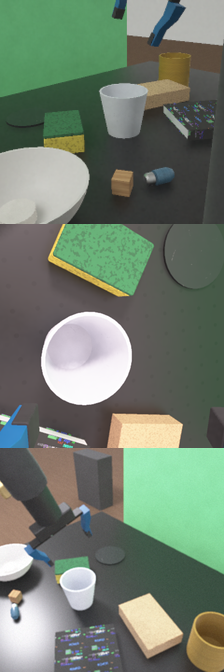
In this image, the depth of the box located at [142, 442] is roughly 0.33 metres.
The distance from the spot at pixel [217, 283] to the box located at [142, 442] is 0.24 metres.
Measured from the camera, the coaster located at [194, 251] is 0.36 metres away.
The camera is separated from the spot at pixel [154, 412] by 0.37 metres.
From the viewpoint of this photo, the sponge located at [101, 250] is 0.28 metres away.
From the camera's viewpoint, the closer of the spot at pixel [217, 283] and the cup located at [86, 358] is the cup located at [86, 358].
The camera depth at the spot at pixel [1, 275] is 0.28 metres.
